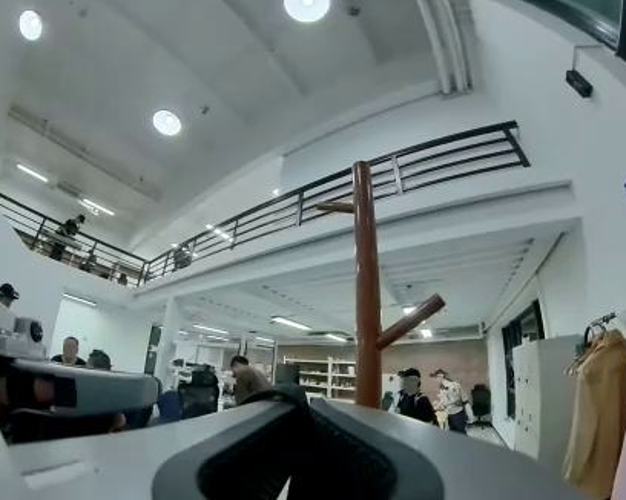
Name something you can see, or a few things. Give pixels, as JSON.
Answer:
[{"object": "strap", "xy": [306, 499]}]

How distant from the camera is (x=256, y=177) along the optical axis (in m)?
4.542

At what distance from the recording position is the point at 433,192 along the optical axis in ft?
6.006

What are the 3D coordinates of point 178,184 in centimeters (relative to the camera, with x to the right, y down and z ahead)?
(-341.9, -175.9, 551.8)

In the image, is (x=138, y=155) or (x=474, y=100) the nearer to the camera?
(x=474, y=100)

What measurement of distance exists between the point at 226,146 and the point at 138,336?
18.979 feet

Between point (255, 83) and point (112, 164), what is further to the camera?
point (112, 164)

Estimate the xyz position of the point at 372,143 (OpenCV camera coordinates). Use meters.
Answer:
(0.767, -1.425, 2.960)

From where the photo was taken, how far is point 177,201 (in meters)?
5.434

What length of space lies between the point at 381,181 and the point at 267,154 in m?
2.283

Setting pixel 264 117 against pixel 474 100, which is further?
pixel 264 117

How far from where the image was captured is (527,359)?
5.039ft

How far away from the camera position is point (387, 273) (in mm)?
2891

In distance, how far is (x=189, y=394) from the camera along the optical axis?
1810 mm

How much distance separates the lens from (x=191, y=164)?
501.6cm

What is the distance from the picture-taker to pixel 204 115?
407.8 centimetres

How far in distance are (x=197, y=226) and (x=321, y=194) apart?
4.560m

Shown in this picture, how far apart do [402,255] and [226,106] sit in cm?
415.7
